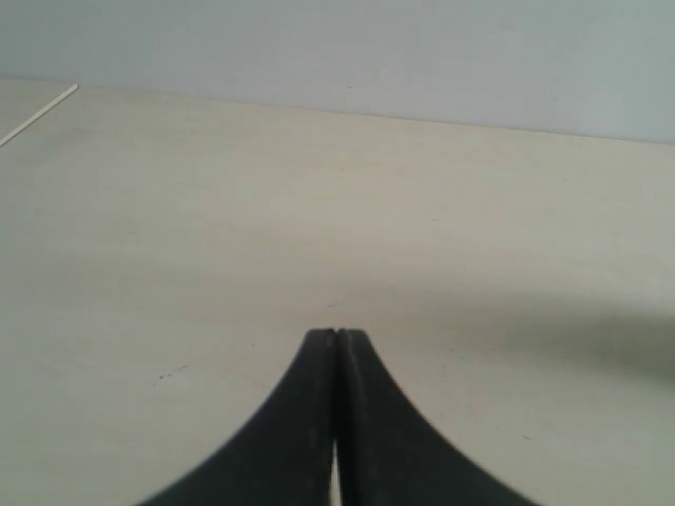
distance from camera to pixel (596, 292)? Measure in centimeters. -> About 41 cm
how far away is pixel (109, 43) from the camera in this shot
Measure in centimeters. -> About 63 cm
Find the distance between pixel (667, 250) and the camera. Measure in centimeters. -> About 46 cm
